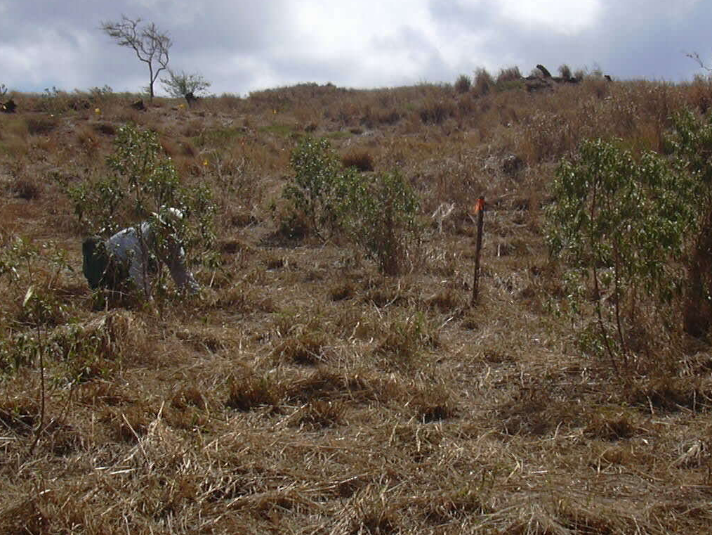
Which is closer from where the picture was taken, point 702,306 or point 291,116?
point 702,306

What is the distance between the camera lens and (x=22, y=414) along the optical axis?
3989 mm

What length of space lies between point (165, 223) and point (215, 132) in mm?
10157

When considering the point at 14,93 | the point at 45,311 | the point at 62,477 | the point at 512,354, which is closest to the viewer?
the point at 62,477

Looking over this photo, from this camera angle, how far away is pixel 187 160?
42.4 feet

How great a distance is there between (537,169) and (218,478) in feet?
27.4

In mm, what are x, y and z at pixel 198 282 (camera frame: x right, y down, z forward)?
(-1264, 122, 6868)

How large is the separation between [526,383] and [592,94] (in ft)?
37.8

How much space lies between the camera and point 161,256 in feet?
19.9

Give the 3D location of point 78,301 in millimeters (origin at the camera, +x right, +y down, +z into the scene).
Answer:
(-1996, 247, 6211)

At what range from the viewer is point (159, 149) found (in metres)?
7.36

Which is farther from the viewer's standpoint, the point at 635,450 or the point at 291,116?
the point at 291,116

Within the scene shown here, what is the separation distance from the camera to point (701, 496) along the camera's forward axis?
316cm

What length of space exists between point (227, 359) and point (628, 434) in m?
2.30

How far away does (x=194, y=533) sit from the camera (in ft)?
10.2

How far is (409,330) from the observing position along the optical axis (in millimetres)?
5236

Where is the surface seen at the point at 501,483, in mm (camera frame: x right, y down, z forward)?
(590, 873, 3347)

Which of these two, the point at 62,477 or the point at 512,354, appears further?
the point at 512,354

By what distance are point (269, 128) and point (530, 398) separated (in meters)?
13.3

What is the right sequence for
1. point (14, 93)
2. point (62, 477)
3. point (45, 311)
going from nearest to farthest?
point (62, 477) < point (45, 311) < point (14, 93)

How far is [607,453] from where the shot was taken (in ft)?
11.8

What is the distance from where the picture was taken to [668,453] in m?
3.57

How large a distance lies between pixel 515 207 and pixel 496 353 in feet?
17.2
